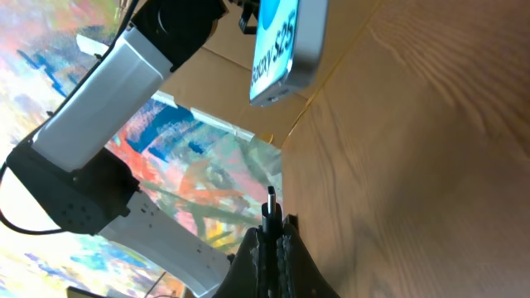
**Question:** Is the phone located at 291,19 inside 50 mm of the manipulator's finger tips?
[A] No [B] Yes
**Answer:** [A]

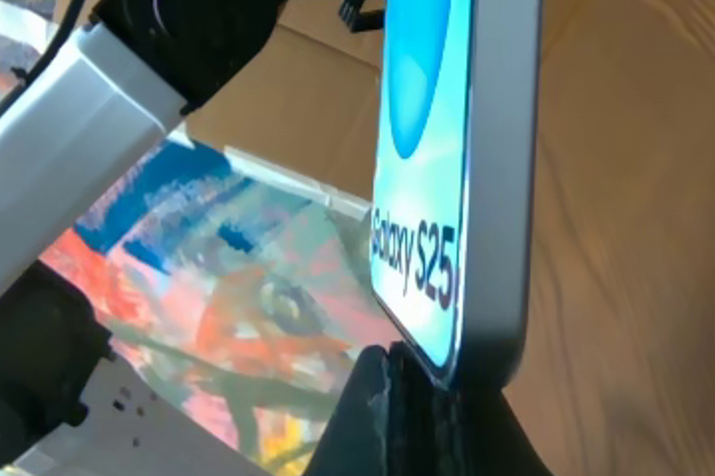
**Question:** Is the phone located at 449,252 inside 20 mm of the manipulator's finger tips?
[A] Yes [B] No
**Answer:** [B]

